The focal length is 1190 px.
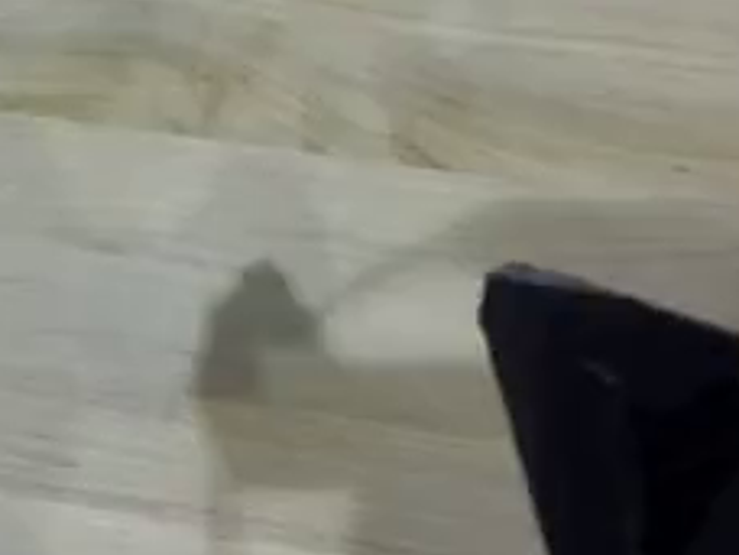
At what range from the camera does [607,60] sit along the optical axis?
41.9cm

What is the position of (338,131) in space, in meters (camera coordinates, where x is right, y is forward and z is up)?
(-0.011, 0.419, 0.052)

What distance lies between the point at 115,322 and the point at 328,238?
0.269 ft

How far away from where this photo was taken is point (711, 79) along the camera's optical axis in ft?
1.37

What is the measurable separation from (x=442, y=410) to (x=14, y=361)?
15.3 cm

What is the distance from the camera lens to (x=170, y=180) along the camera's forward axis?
0.42m

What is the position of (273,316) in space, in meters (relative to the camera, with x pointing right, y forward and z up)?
(-0.034, 0.418, -0.014)

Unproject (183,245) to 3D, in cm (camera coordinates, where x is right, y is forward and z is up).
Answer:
(-6.7, 41.9, 1.2)

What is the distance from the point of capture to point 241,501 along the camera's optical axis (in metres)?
0.42

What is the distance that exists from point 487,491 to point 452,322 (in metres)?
0.06

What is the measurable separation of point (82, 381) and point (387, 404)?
0.355 ft

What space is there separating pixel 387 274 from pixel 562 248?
60 millimetres

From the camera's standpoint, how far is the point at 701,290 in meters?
0.42

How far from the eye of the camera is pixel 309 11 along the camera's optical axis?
1.381 ft

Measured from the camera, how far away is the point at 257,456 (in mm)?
416

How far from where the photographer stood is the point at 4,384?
418mm

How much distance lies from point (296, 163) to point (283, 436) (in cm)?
9.6

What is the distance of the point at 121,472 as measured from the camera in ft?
1.37
